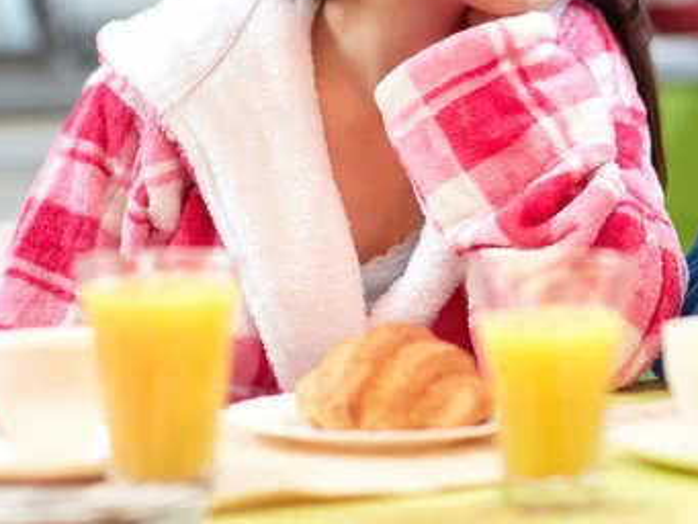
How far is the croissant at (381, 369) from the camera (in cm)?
150.4
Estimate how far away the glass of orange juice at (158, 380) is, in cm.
132.6
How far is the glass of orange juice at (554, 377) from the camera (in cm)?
132.9
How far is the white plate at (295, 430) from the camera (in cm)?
148.1
